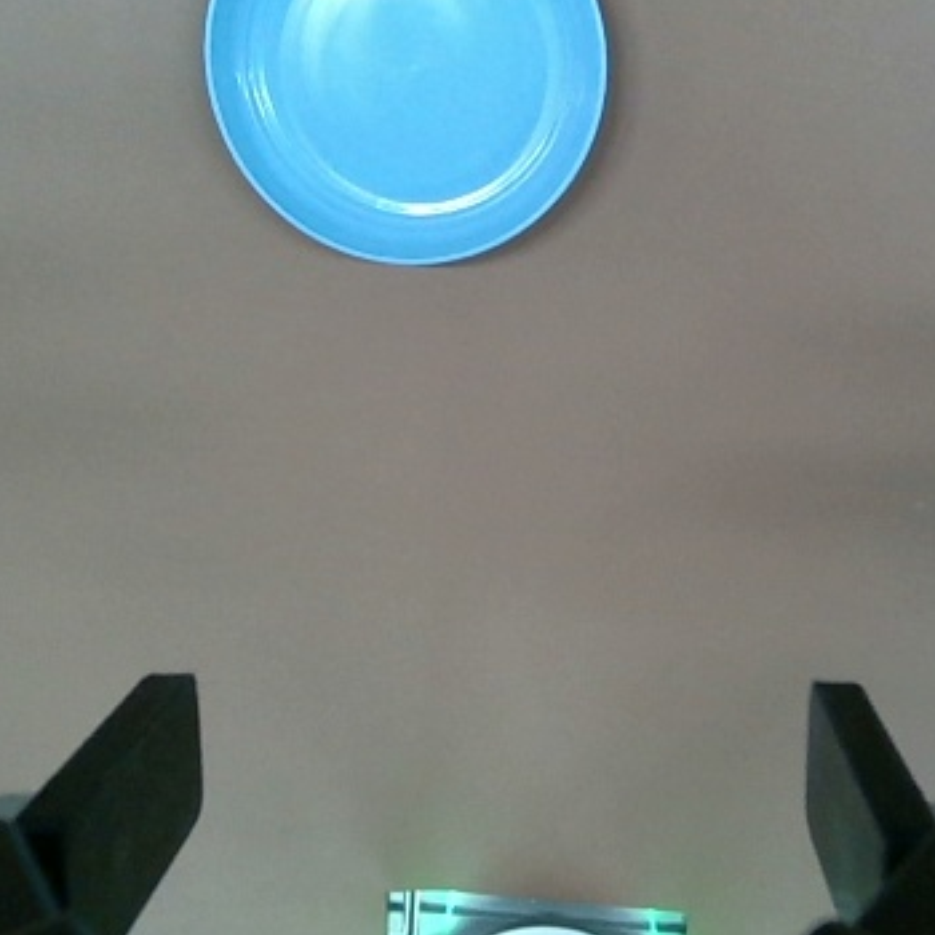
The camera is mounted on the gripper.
Q: Would a 150 millimetres advance of the TCP along its approach vector fall short of the light-blue plate @ <404, 25>?
A: yes
Q: How much up or down, in tool terms, separates the jaws' aim from the light-blue plate @ <404, 25>? No need to be exact. Spell it out.
A: one hundred sixty-eight millimetres up
Q: Estimate the left/right move needed to align the gripper with the light-blue plate @ <404, 25>. No need to be exact. Spell it out.
A: seventy-four millimetres left
